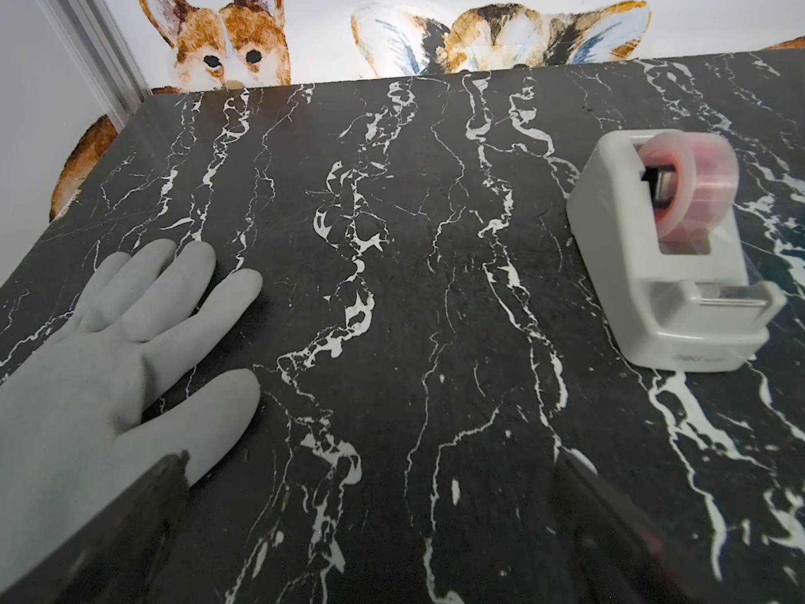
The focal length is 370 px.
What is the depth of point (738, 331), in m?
0.158
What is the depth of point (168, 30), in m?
0.380
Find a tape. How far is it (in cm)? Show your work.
Location: (698, 155)
Edge pixels: (682, 131), (706, 237)
Span in pixels = √((706 − 682)² + (237 − 131)²) = 109 px
True span ≈ 4.8 cm
Distance = focal length × true span / span in pixels = 370 × 4.8 / 109 = 16.3 cm
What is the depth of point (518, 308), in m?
0.205
